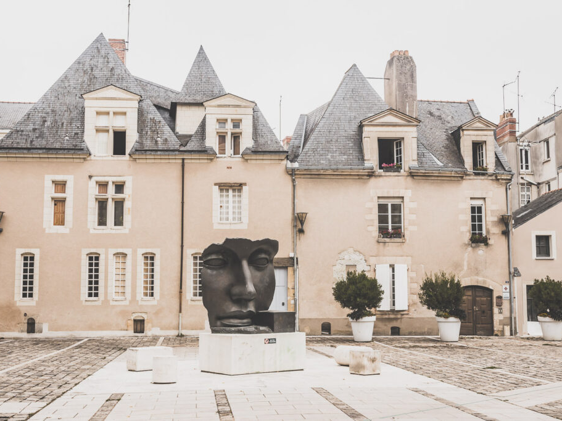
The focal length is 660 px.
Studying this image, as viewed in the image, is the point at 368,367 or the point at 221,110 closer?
the point at 368,367

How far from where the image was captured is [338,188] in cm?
2199

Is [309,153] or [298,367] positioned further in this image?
[309,153]

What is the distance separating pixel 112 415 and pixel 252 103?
15.4 meters

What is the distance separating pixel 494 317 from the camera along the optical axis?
2196cm

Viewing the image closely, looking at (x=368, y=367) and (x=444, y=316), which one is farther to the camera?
(x=444, y=316)

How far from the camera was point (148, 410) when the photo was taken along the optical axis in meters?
8.06

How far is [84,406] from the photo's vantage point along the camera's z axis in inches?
328

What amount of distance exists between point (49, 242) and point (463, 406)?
15.8 meters

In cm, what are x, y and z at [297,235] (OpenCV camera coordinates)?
(55, 81, 2161)

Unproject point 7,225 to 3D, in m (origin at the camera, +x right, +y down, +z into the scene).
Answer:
(-8.64, 0.47, 20.80)

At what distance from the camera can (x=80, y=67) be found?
23195 mm

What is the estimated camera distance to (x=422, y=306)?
21.6 m

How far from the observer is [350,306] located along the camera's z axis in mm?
19413

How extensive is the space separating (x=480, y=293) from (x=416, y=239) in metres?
2.84

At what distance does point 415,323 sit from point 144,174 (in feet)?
33.3

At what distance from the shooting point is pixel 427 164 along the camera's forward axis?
2245 cm

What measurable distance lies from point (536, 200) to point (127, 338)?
57.0 feet

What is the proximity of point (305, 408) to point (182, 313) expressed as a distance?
1321cm

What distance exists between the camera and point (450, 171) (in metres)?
22.2

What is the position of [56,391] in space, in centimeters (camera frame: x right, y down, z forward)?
(-324, 261, 948)
